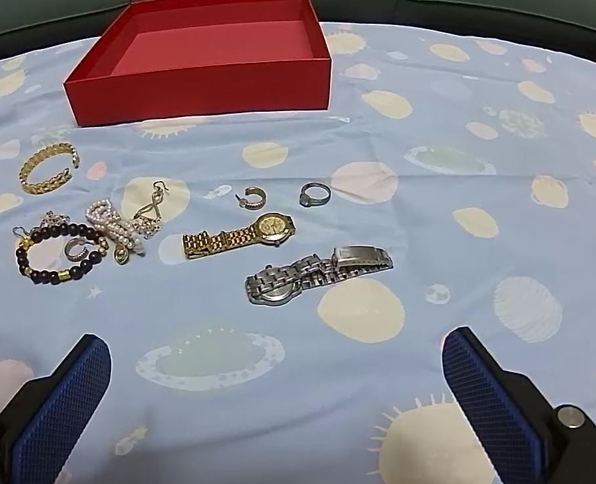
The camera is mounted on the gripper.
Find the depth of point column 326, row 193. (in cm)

Maybe 27.8 centimetres.

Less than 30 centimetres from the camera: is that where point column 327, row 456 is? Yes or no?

yes

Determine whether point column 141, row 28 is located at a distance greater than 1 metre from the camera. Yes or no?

no

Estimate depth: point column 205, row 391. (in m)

I'd say 0.187 metres.

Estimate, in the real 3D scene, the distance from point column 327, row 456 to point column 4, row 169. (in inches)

It's about 13.9 inches.

